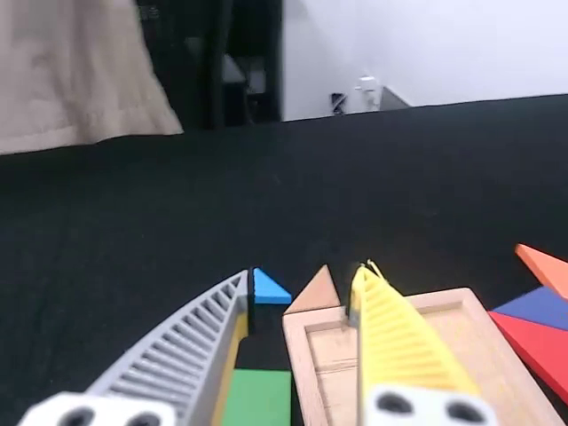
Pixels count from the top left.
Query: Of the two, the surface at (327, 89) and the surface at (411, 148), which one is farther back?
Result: The surface at (327, 89).
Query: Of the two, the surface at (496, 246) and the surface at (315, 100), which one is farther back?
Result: The surface at (315, 100).
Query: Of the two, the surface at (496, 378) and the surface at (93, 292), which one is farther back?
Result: The surface at (93, 292).
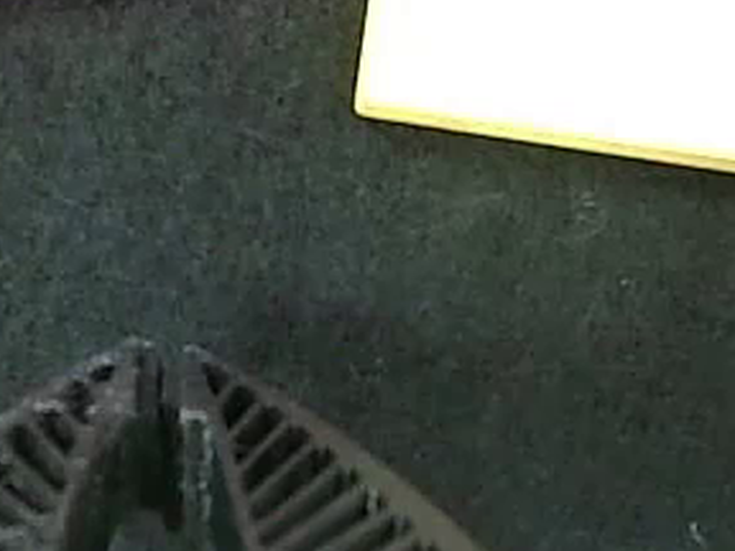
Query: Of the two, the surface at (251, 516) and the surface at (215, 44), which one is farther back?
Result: The surface at (215, 44).
